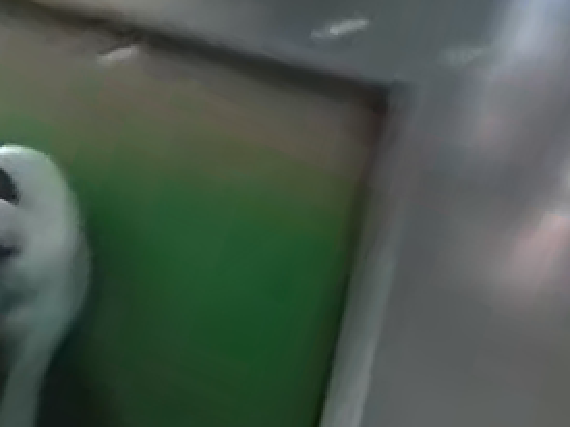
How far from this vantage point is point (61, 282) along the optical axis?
30.34 inches

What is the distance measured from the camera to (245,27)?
49.02 inches

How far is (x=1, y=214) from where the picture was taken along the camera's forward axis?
30.62 inches

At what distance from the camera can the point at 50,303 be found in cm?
75.8

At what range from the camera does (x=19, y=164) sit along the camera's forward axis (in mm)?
801

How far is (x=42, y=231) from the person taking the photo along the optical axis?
2.584 feet

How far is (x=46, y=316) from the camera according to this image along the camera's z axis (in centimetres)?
75.4

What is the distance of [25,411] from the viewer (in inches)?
29.15

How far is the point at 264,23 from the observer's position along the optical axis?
48.88 inches
